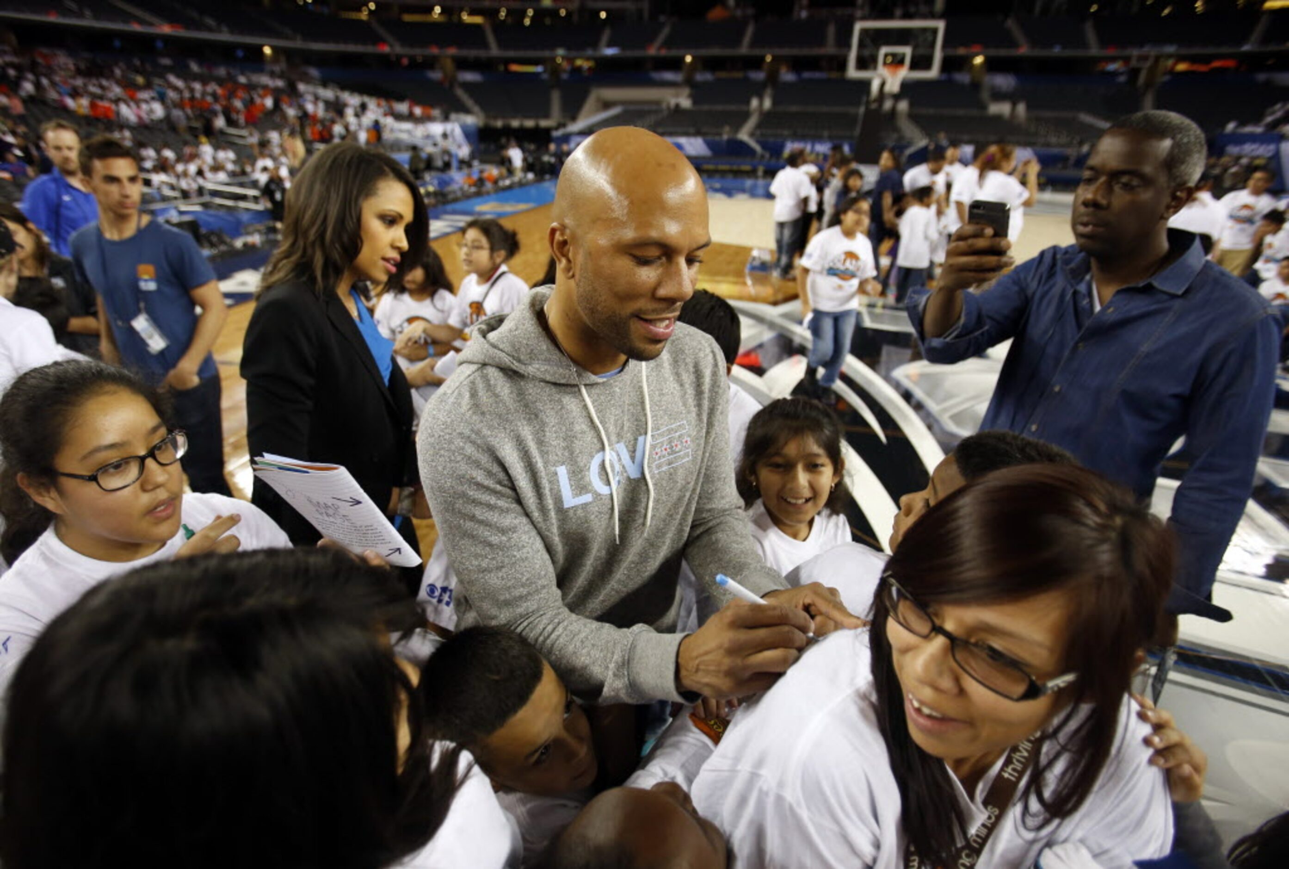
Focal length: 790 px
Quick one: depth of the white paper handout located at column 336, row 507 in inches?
The depth is 41.3 inches.
